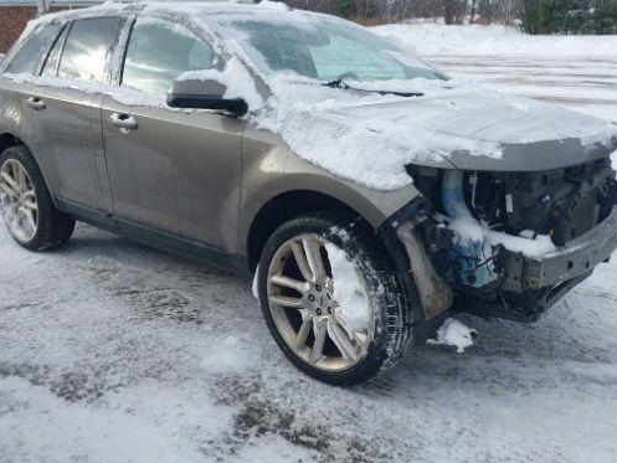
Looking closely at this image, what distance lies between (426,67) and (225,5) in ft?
4.61

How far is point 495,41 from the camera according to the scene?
1098 inches

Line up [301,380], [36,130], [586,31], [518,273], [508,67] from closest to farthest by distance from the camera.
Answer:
[518,273]
[301,380]
[36,130]
[508,67]
[586,31]

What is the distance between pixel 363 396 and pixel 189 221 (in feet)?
4.43

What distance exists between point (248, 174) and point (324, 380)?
106 centimetres

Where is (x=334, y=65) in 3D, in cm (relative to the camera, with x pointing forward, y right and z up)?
(363, 15, 99)

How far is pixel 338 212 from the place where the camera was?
2806 millimetres

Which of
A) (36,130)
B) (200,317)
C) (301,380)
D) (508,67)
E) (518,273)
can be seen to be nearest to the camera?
(518,273)

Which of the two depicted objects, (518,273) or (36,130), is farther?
(36,130)

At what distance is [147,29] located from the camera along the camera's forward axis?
3.73 m

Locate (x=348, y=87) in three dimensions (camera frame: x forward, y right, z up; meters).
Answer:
(3.26, 0.21, 0.77)

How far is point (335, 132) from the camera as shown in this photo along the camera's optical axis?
2.78 metres

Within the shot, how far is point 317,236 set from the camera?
280 cm

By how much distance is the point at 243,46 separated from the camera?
333cm

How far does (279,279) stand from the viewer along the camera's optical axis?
9.87 feet

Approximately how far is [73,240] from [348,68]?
278 centimetres

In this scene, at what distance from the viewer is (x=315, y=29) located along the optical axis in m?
3.92

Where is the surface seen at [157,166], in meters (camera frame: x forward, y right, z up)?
(3.51, -0.86, 0.37)

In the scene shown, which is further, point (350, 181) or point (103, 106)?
point (103, 106)

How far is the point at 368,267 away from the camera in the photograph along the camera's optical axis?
2641mm

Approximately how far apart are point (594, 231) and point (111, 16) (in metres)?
3.20

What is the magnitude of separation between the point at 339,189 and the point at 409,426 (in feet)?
3.48
